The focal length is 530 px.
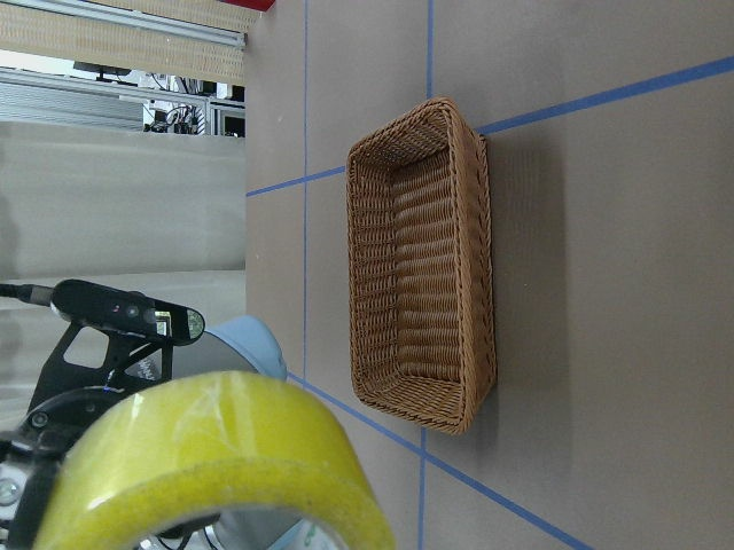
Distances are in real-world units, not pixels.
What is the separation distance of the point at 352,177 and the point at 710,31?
42.9 centimetres

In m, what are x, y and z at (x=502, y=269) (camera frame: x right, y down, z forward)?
(0.144, -0.004, 0.561)

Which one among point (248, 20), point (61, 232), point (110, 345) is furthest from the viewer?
point (61, 232)

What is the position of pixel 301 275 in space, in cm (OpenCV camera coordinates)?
(-13.3, 0.5, 106.4)

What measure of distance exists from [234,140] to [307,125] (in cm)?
98.2

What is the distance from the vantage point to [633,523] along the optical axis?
43.7cm

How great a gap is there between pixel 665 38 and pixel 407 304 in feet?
1.340

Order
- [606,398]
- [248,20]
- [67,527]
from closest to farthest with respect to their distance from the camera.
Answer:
1. [67,527]
2. [606,398]
3. [248,20]

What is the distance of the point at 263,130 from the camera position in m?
1.245

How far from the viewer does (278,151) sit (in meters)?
1.156

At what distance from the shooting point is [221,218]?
6.240 ft

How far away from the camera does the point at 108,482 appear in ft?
0.540

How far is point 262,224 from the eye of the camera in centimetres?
127.6

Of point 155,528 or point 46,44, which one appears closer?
point 155,528

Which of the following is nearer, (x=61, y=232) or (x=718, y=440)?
(x=718, y=440)

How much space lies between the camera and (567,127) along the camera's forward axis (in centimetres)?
48.3

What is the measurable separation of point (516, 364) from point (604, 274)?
142 mm

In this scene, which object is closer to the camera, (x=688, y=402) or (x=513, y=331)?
(x=688, y=402)

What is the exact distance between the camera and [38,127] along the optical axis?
1.634 m

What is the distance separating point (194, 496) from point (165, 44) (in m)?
1.711

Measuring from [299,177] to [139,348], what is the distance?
0.751 meters

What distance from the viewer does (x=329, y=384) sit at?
95.9 centimetres

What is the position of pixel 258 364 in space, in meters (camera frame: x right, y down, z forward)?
(-0.091, 0.077, 0.442)
